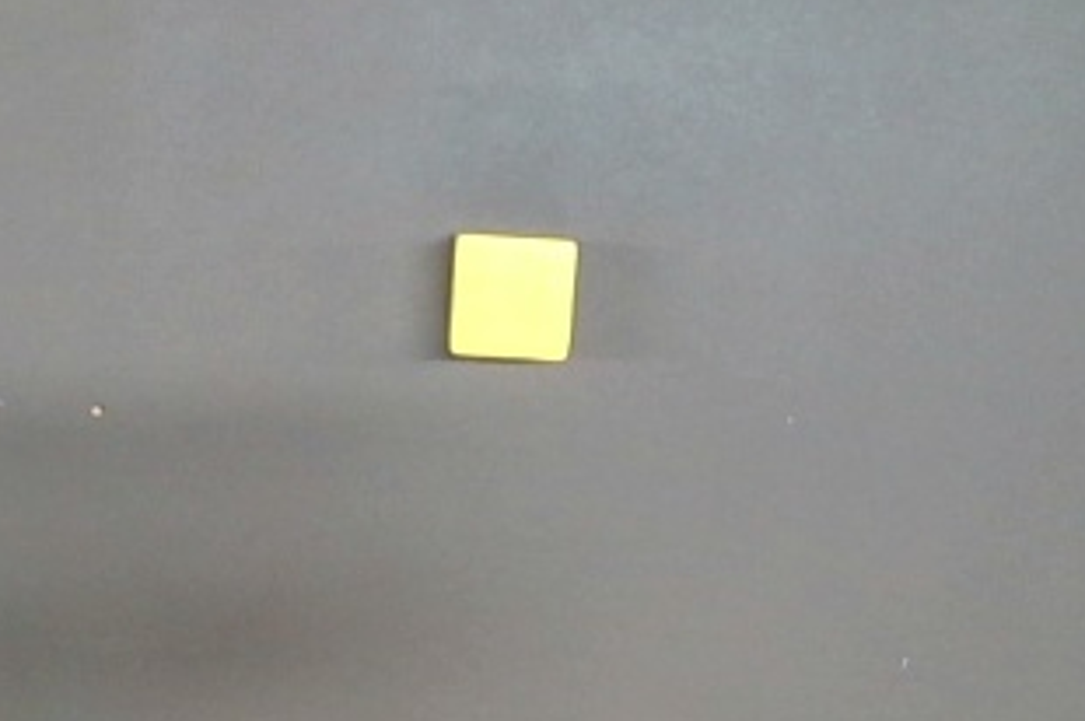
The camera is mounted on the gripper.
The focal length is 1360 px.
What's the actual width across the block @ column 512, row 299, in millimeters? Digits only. 52
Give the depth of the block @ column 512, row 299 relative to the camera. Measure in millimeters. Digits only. 559
